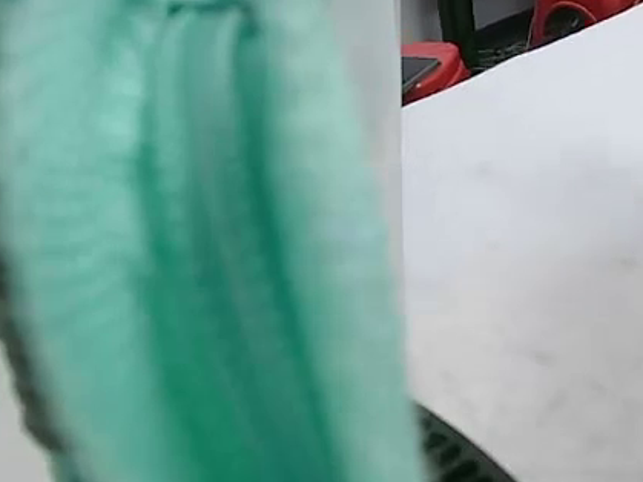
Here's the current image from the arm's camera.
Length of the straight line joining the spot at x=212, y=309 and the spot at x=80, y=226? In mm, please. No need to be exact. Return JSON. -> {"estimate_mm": 28}
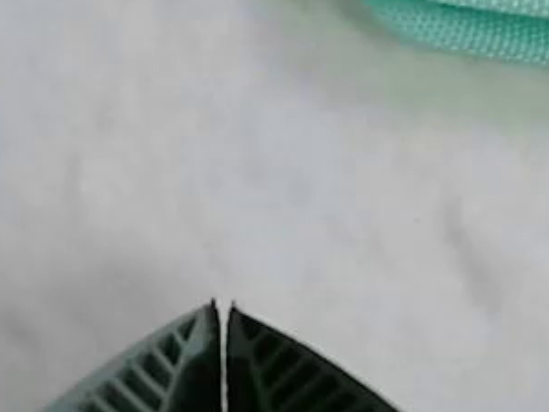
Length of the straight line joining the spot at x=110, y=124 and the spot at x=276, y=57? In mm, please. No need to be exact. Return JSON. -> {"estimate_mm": 38}
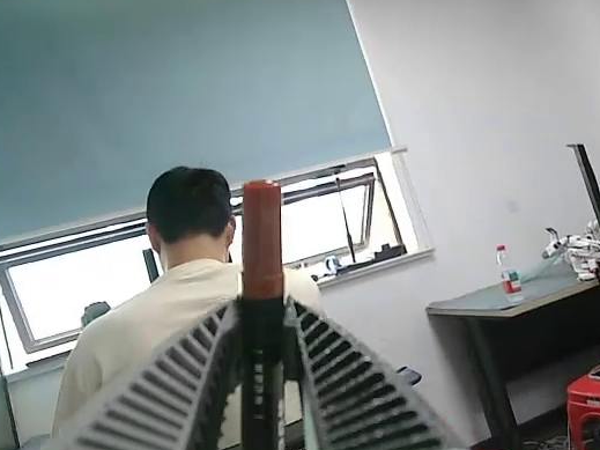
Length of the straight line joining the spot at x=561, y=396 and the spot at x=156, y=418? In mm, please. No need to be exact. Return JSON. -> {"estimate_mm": 2544}
